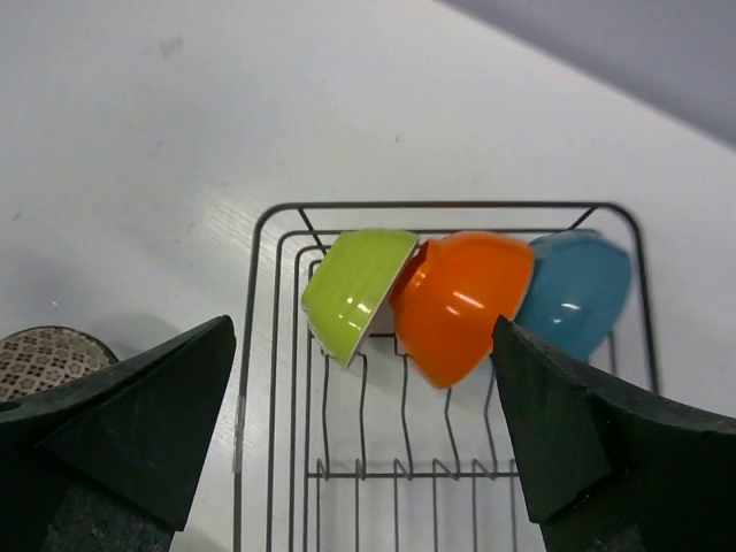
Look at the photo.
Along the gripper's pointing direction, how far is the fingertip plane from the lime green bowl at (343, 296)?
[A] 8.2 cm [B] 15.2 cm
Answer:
[A] 8.2 cm
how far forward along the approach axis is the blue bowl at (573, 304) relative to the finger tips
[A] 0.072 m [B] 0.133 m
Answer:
[A] 0.072 m
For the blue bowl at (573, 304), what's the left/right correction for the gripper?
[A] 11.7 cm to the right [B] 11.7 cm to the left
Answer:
[A] 11.7 cm to the right
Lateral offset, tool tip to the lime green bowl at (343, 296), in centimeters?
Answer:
1.6 cm to the left
